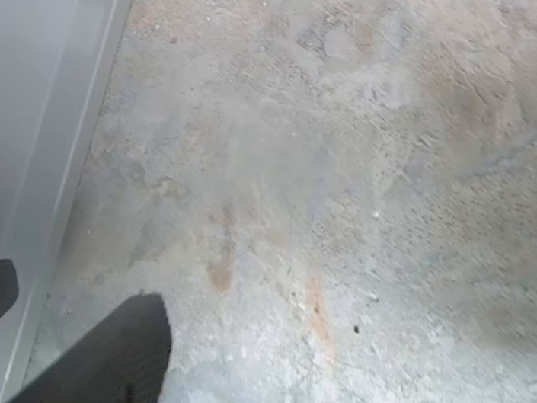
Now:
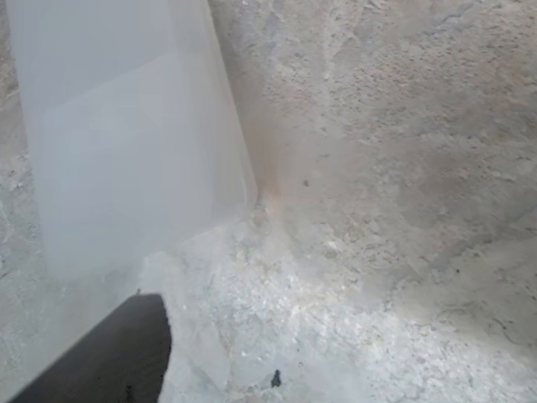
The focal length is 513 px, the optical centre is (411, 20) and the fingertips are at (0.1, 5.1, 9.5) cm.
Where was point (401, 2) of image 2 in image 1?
[451, 141]
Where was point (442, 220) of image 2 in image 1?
[499, 379]
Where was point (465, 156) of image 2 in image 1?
[521, 310]
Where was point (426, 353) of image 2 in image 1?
out of view
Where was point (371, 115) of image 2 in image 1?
[422, 259]
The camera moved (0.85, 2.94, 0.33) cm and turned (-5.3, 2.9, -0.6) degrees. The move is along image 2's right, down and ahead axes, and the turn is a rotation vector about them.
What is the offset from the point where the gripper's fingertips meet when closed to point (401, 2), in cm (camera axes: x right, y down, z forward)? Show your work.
In image 1: (451, 141)
Lens distortion: small, but non-square pixels can throw off triangulation
Estimated depth ≈ 18.2 cm
Right of the camera = (x - centre x) · depth / focal length = (401 - 411) · 18.2 / 513 = -0.4 cm
Down from the camera = (y - centre y) · depth / focal length = (2 - 20) · 18.2 / 513 = -0.6 cm
Offset = (right, down, depth) - fingertips = (-0.4, -0.6, 18.2) - (0.1, 5.1, 9.5) = (-0.5, -5.7, 8.7) cm
Would the fingertips close on that exact spot? no
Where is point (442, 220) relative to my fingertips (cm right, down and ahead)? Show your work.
In image 1: (499, 379)
Lens distortion: small, but non-square pixels can throw off triangulation
Estimated depth ≈ 16.6 cm
Right of the camera ≈ 1.0 cm
Down from the camera ≈ 6.0 cm
Offset = (right, down, depth) - fingertips = (1.0, 6.0, 16.6) - (0.1, 5.1, 9.5) = (0.9, 0.9, 7.1) cm
Would the fingertips close on that exact spot? no
